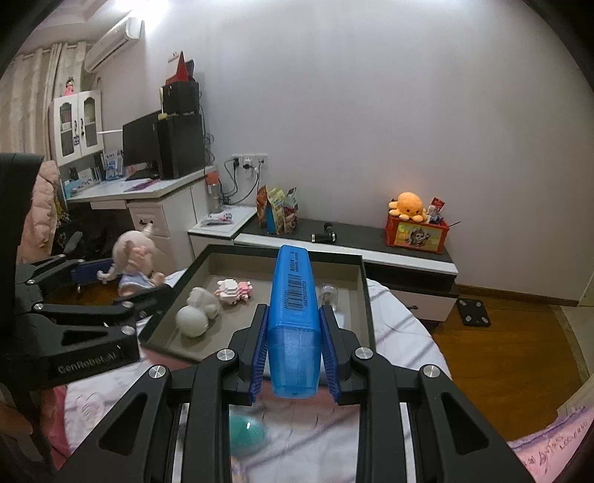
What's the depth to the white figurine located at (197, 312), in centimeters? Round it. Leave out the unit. 28
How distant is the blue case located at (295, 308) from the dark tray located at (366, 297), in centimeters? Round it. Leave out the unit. 21
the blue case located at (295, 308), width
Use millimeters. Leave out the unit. 25
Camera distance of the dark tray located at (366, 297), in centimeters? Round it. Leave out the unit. 29
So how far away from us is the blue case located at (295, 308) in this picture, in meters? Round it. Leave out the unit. 0.11
